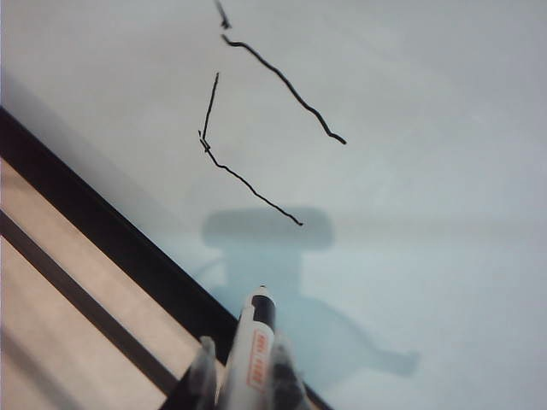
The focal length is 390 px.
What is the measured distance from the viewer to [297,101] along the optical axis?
42.7 cm

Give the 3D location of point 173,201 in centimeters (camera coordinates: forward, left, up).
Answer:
(35.4, 9.6, 0.2)

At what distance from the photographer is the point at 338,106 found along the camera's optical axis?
423 mm

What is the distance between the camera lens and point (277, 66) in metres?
0.44

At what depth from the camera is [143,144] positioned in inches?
14.88

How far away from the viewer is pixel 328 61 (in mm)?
432

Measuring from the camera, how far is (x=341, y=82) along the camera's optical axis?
0.43m

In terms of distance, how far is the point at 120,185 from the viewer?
0.36 m

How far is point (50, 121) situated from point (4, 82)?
6.4 centimetres

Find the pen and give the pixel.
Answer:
(253, 350)

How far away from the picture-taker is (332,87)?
1.401 feet

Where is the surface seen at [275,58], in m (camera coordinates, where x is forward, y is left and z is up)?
(0.437, 0.003, 0.163)

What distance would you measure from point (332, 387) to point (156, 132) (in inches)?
11.09

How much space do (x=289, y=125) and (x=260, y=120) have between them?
0.104ft

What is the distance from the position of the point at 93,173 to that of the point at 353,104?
27.3cm
